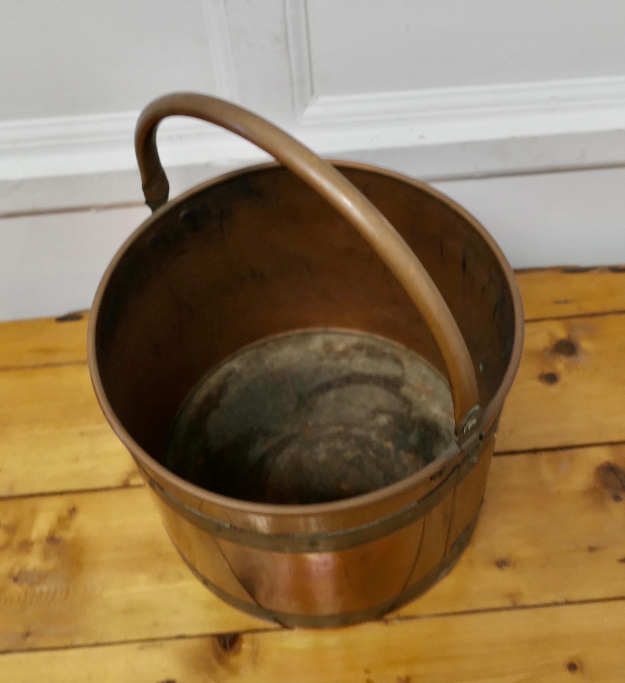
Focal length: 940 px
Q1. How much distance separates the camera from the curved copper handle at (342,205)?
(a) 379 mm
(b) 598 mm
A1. b

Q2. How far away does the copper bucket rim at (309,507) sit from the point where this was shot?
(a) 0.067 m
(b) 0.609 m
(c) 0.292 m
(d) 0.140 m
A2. b

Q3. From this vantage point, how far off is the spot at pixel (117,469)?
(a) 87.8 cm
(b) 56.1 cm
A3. a

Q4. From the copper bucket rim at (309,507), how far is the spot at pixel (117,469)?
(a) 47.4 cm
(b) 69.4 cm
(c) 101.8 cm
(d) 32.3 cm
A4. d

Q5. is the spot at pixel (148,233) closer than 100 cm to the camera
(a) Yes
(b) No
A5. a

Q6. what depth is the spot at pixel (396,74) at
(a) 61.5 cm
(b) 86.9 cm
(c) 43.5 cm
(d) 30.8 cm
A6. b

